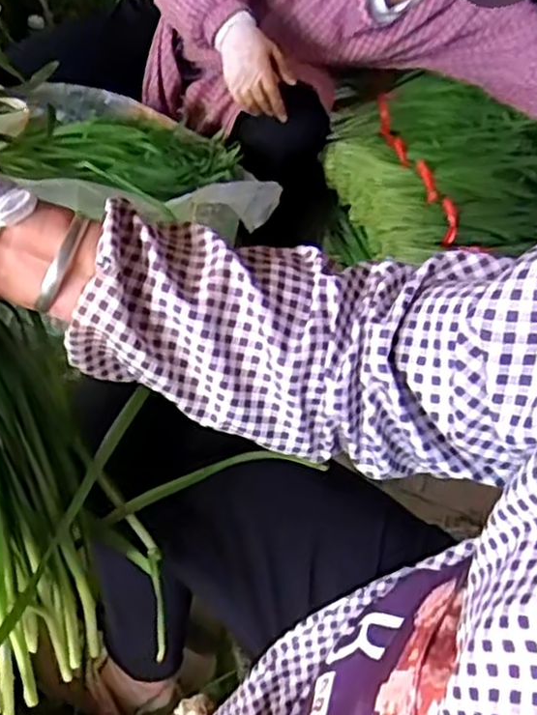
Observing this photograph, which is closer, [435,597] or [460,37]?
[435,597]

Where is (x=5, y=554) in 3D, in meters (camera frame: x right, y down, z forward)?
(-0.149, 0.112, 0.382)

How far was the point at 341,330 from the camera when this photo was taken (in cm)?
39.6

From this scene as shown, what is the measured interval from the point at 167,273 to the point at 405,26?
0.594 metres

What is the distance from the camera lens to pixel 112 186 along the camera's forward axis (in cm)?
78.4

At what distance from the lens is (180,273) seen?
1.285 ft

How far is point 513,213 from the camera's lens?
90.0 centimetres

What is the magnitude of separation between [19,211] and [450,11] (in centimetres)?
64.5

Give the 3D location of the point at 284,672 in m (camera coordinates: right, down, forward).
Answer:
(0.010, 0.221, 0.489)

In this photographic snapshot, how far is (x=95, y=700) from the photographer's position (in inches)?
27.63

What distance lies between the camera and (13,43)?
107.6 cm

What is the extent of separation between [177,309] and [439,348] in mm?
137

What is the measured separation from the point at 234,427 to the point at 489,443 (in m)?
0.139

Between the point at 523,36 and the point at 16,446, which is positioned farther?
the point at 523,36

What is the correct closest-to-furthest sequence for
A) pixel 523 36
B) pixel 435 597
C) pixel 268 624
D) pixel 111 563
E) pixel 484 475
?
pixel 484 475
pixel 435 597
pixel 268 624
pixel 111 563
pixel 523 36

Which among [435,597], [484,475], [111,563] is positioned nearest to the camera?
[484,475]

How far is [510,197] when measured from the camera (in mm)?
908

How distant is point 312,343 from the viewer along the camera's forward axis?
15.47 inches

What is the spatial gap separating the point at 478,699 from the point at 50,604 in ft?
0.824

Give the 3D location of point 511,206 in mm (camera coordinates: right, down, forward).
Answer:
(288, -181, 904)

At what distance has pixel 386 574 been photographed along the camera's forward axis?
1.688ft

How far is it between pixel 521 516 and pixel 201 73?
2.763 ft

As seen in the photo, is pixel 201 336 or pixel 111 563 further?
pixel 111 563
